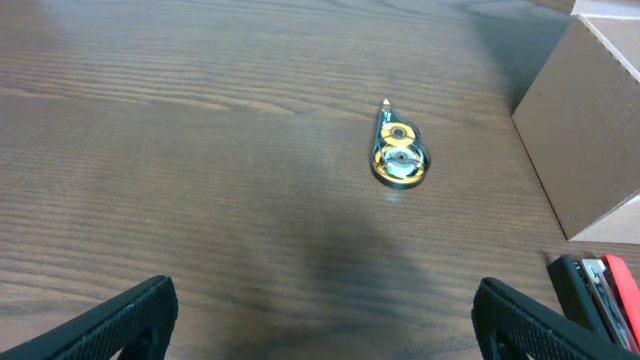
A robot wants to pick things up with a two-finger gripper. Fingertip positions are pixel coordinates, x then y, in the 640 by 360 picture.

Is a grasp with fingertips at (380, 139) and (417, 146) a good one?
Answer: No

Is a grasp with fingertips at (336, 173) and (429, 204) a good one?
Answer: No

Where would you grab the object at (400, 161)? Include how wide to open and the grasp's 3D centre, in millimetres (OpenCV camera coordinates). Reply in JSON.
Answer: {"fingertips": [[362, 135], [438, 150]], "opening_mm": 66, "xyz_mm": [67, -33, 281]}

